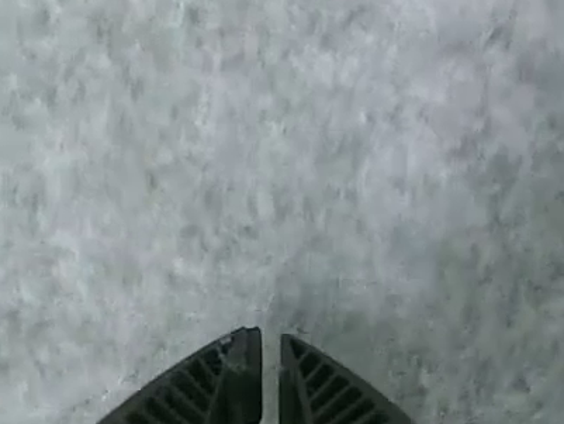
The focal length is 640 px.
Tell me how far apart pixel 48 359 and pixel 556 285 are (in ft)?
0.368

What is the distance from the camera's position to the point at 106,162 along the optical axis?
0.142 m

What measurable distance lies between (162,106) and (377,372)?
7.6cm

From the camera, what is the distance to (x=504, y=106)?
14.9 centimetres

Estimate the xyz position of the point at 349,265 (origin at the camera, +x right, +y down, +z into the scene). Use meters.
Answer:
(0.015, 0.012, 0.141)

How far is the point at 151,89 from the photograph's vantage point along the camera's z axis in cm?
14.5

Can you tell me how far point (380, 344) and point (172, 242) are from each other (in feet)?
0.166

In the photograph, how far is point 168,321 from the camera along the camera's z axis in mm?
137

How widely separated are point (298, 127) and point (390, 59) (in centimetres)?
2.7

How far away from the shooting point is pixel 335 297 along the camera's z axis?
0.459 feet

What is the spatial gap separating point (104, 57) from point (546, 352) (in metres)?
0.118

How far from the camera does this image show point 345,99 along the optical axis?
0.484ft

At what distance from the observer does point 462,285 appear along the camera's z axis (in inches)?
5.58

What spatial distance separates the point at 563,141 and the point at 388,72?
0.143 ft

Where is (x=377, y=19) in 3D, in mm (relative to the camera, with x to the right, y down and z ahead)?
(22, -45, 151)

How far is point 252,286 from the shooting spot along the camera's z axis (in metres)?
0.139

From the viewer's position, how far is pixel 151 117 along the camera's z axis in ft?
0.473

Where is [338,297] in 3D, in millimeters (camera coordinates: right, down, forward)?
(12, 19, 140)
